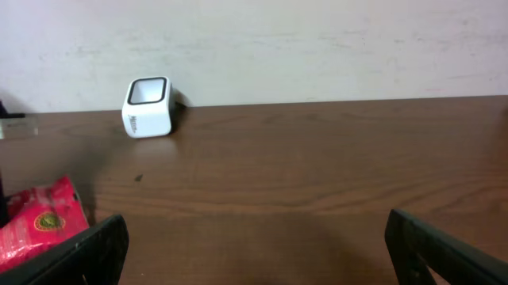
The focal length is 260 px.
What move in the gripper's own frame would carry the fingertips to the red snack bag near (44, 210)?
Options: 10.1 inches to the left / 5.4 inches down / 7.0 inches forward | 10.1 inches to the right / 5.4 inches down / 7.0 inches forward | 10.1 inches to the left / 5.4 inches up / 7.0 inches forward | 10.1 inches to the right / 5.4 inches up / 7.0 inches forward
10.1 inches to the left / 5.4 inches down / 7.0 inches forward
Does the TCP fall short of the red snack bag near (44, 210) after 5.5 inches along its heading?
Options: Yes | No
Yes
